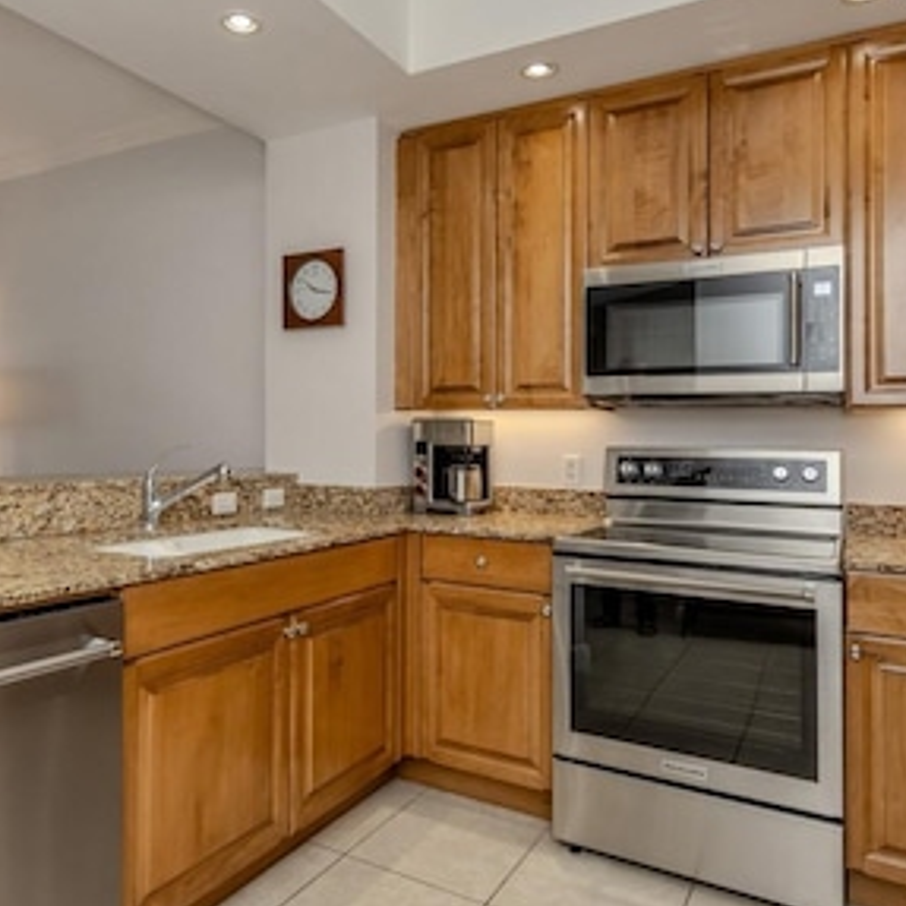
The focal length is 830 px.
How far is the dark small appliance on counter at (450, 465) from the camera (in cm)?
298.8
